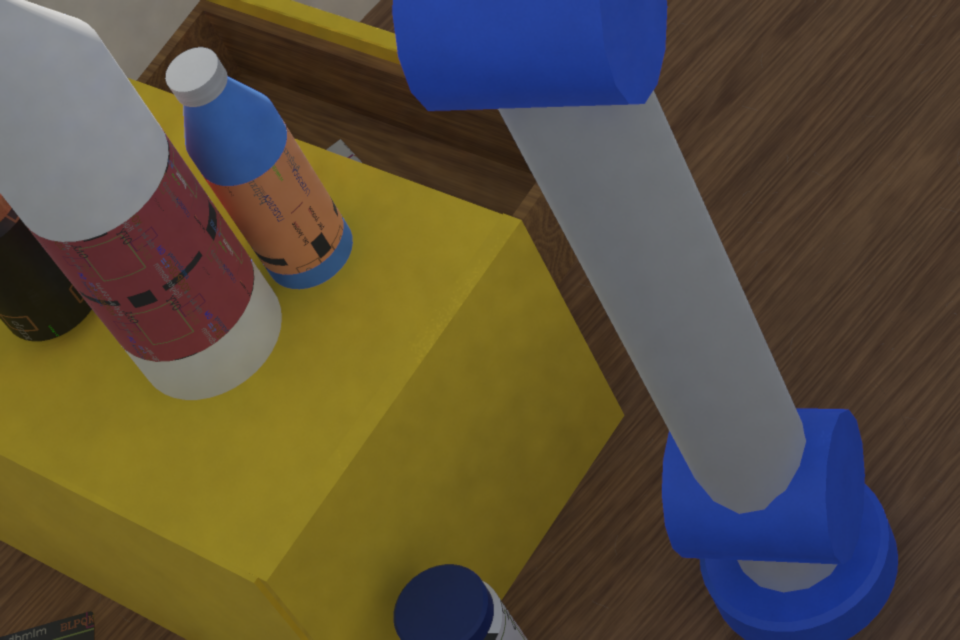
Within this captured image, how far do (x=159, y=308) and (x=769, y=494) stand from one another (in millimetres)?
343

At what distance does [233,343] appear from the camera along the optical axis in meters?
1.377

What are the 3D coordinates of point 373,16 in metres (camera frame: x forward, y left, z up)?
(1.837, 0.079, 0.225)

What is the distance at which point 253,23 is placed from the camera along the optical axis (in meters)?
1.609

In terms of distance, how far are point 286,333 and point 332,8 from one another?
32.28 inches

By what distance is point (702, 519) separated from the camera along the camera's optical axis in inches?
53.20

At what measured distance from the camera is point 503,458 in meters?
1.463

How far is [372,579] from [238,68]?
0.438 meters

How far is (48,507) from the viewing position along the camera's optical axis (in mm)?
1476

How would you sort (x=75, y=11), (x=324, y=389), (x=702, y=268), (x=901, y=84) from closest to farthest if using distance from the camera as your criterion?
(x=702, y=268) → (x=324, y=389) → (x=901, y=84) → (x=75, y=11)

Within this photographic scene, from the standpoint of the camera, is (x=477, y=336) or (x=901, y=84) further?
(x=901, y=84)

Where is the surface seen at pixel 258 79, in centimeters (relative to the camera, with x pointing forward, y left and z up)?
(167.3, 15.0, 16.3)

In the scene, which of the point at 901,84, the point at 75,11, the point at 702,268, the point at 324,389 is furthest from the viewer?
the point at 75,11

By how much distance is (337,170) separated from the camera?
146.8cm

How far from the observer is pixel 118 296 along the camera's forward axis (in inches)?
52.07

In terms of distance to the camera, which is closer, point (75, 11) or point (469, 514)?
point (469, 514)

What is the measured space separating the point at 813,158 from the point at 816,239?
0.067 meters

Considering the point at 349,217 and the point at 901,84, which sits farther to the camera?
the point at 901,84

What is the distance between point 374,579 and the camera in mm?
1395

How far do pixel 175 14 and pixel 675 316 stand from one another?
3.174 feet

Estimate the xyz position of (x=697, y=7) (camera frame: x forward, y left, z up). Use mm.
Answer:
(1736, -153, 219)

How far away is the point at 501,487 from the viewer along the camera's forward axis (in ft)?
4.826

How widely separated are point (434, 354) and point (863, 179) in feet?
1.229
